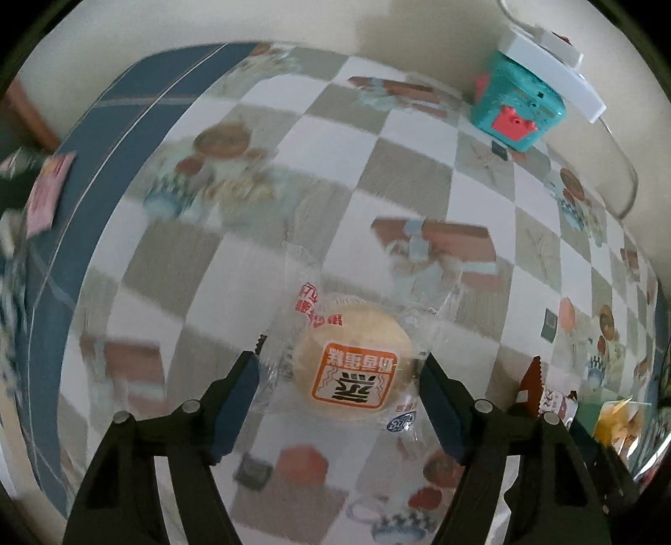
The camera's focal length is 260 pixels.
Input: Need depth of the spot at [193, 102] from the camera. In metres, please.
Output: 0.180 m.
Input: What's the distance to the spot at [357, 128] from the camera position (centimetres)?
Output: 18.1 cm.
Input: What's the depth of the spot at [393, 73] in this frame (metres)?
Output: 0.206 m.
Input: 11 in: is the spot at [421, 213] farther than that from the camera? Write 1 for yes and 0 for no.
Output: 0
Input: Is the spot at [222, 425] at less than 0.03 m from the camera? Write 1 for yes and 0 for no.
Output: 0
